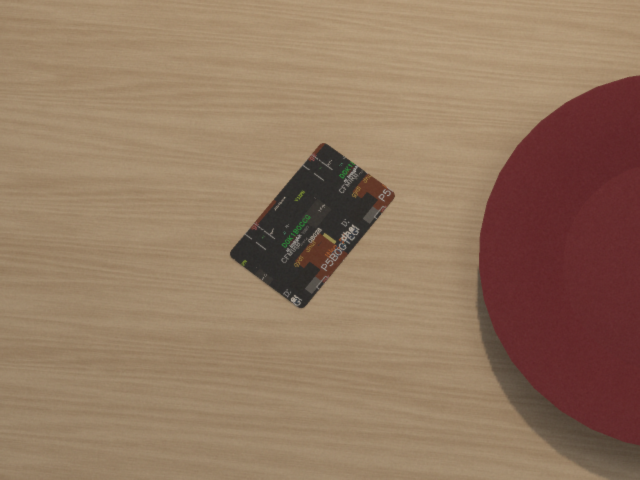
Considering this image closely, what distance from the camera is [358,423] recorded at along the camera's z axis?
47.40 inches

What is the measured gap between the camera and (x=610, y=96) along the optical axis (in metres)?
1.23

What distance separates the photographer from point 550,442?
1192 millimetres

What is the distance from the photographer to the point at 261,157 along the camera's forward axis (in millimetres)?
1259

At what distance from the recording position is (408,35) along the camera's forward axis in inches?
50.28

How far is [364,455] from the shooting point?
1.20 meters

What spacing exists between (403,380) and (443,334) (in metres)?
0.03

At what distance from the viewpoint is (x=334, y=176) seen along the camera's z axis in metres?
1.25

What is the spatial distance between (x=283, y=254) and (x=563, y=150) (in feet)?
0.55

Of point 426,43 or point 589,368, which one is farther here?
point 426,43

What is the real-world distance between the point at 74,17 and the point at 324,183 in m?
0.18

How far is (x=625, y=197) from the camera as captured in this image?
1.23m

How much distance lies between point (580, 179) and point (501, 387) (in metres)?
0.13

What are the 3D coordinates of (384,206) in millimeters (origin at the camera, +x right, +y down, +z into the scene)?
(36, -19, 1243)

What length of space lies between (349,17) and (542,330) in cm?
22.3

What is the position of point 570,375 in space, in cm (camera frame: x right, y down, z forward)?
(13.5, 7.3, 118.9)

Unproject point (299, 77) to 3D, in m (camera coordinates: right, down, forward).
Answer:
(-0.012, -0.094, 1.274)

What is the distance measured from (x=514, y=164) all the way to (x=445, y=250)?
0.202ft

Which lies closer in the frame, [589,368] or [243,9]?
[589,368]

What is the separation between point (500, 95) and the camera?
126.0 cm
